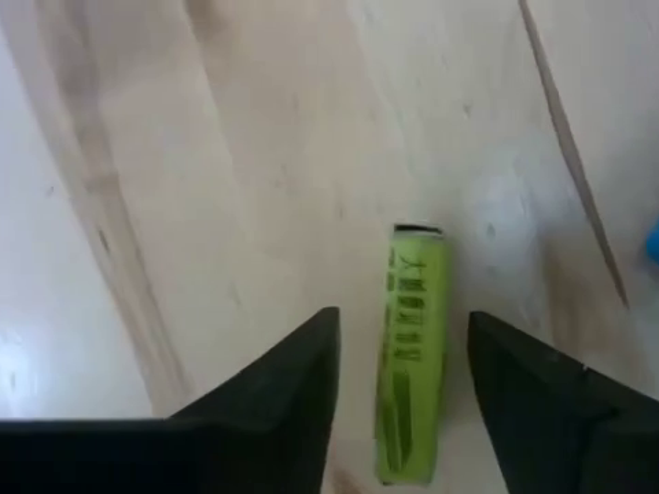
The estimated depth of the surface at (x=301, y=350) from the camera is 8.1 cm.
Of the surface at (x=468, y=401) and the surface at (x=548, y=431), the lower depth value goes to the surface at (x=548, y=431).
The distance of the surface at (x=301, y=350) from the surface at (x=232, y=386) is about 1.6 cm.
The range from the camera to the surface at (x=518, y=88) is 11.4 cm.
